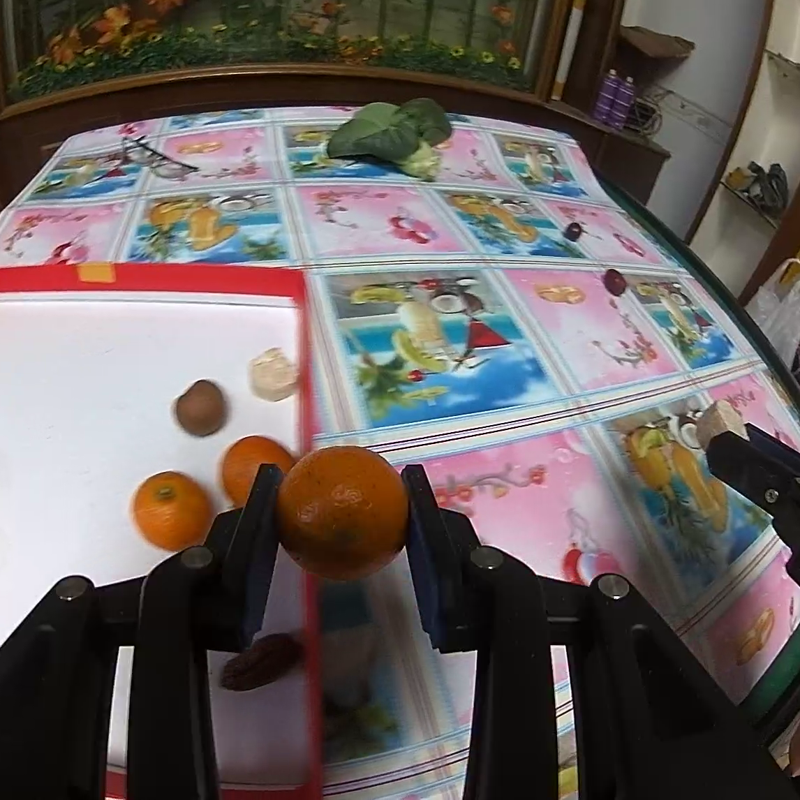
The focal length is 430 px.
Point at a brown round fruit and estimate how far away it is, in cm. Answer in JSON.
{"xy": [202, 408], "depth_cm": 17.6}
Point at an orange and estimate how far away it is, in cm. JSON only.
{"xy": [343, 512], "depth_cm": 9.4}
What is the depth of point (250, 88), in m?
0.98
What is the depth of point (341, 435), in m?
0.20
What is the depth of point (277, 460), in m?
0.15
